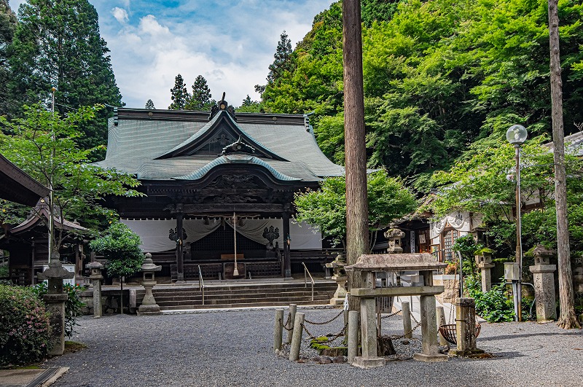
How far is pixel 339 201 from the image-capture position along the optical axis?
18.3 metres

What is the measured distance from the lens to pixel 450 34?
96.8 feet

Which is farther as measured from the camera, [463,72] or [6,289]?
[463,72]

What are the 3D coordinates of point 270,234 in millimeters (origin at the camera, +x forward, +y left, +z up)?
(23234, 880, -1729)

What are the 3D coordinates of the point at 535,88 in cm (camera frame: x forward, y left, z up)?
(2320, -1032, 444)

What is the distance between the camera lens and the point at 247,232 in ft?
75.5

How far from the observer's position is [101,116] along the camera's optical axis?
3647 cm

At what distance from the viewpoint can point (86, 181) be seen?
42.2 feet

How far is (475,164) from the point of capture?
1483 centimetres

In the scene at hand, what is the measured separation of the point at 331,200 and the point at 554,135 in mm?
8148

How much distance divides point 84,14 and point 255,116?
1571 cm

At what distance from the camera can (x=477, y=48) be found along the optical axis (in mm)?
26000

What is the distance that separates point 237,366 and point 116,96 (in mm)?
34108

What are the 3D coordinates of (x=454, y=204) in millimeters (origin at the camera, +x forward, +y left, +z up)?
(13859, -4117, -276)

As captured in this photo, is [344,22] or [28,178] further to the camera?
[344,22]

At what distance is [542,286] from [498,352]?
13.7 ft

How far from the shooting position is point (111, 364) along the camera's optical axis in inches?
308

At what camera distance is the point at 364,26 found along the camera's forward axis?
111 ft

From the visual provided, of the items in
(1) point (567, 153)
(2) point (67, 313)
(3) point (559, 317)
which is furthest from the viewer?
(1) point (567, 153)

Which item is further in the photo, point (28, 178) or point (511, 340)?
point (511, 340)

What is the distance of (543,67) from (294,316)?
1817cm

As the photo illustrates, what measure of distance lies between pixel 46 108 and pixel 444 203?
410 inches

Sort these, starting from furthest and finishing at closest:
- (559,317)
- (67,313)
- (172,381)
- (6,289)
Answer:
(559,317) > (67,313) > (6,289) > (172,381)
